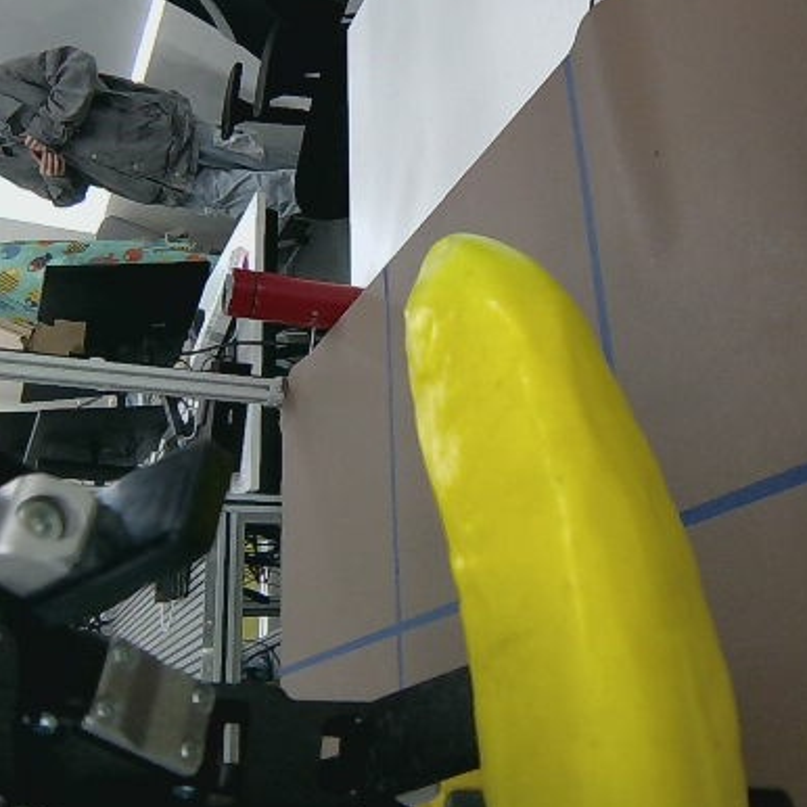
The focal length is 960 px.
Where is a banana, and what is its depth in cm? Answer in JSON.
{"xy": [605, 709], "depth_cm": 13.5}
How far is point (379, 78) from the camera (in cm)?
152.5
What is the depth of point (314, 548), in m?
1.193
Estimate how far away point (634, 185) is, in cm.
68.5
